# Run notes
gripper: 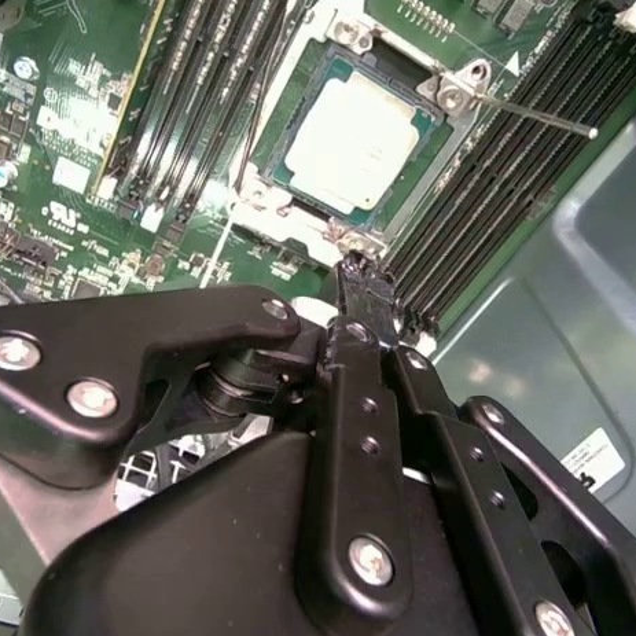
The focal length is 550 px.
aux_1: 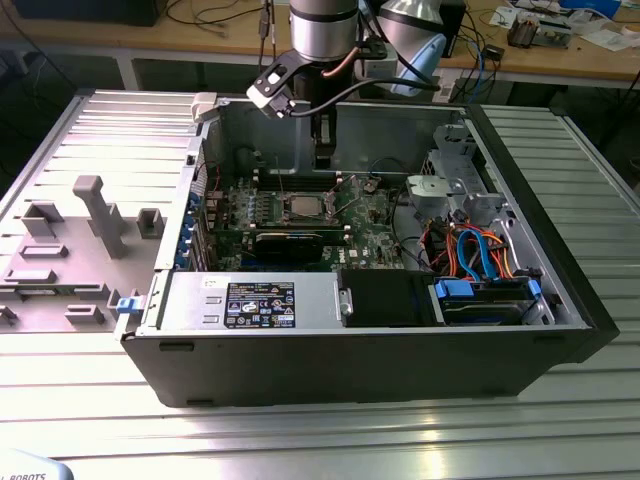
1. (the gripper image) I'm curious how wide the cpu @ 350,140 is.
around 4 centimetres
